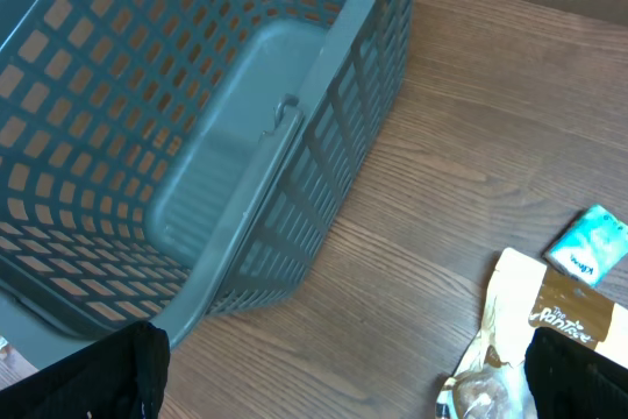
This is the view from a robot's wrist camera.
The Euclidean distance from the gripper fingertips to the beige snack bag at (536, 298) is 32.6 cm.
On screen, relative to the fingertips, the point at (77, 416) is lower.
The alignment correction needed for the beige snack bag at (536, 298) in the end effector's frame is 18.5 cm to the right and 16.1 cm down.
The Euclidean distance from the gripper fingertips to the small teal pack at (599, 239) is 38.3 cm.
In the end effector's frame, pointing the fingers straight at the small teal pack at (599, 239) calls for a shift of 25.8 cm to the right and 12.0 cm down.
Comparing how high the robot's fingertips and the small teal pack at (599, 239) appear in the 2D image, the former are lower.
